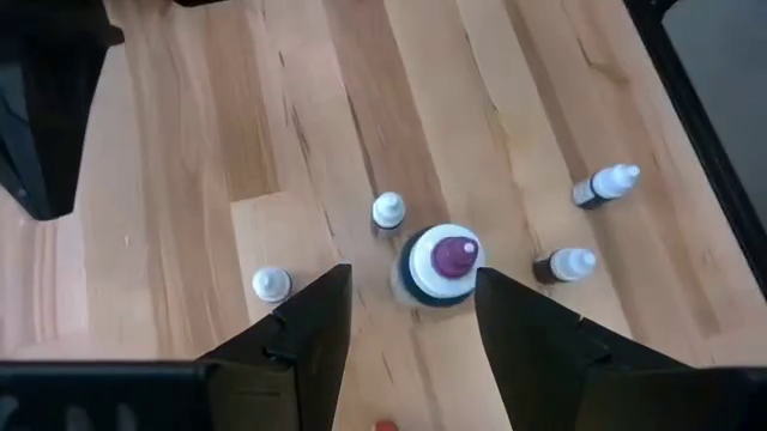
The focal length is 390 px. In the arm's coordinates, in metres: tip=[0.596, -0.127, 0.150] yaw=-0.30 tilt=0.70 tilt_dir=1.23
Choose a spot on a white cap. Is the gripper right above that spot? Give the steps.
White cap: at (272, 283)
Spot straight below the gripper: (397, 326)
Gap right in the image ≈ -0.064 m
Gap up in the image ≈ 0.017 m
Image right, in the arm's axes = (cos(yaw), sin(yaw)) = (cos(-0.30), sin(-0.30)) = (0.955, -0.296)
Image up, in the arm's axes = (-sin(yaw), cos(yaw)) = (0.296, 0.955)
Move = gap right · image right + gap up · image up = -0.064 · (0.955, -0.296) + 0.017 · (0.296, 0.955) = (-0.056, 0.035) m
New position = tip + move = (0.596, -0.127) + (-0.056, 0.035) = (0.540, -0.092) m
Distance to move = √((-0.056)² + 0.035²) = 0.066 m
Lined up (within 0.02 m)? 0.066 ≥ 0.02, so no
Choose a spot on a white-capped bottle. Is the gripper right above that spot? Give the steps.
White-capped bottle: at (611, 183)
Spot straight below the gripper: (397, 326)
Gap right in the image ≈ 0.121 m
Gap up in the image ≈ 0.074 m
Image right, in the arm's axes = (cos(yaw), sin(yaw)) = (cos(-0.30), sin(-0.30)) = (0.955, -0.296)
Image up, in the arm's axes = (-sin(yaw), cos(yaw)) = (0.296, 0.955)
Move = gap right · image right + gap up · image up = 0.121 · (0.955, -0.296) + 0.074 · (0.296, 0.955) = (0.137, 0.035) m
New position = tip + move = (0.596, -0.127) + (0.137, 0.035) = (0.733, -0.092) m
Distance to move = √(0.137² + 0.035²) = 0.141 m
Lined up (within 0.02 m)? 0.141 ≥ 0.02, so no
